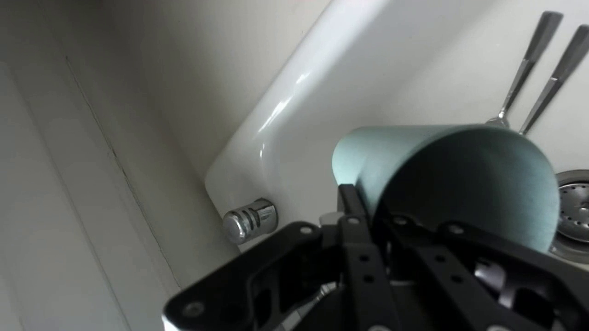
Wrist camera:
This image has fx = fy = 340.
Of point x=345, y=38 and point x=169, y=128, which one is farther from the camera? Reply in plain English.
I think point x=169, y=128.
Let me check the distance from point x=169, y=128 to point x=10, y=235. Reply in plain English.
Just about 24.6 centimetres.
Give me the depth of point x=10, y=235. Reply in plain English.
The camera is 36.7 centimetres from point x=10, y=235.
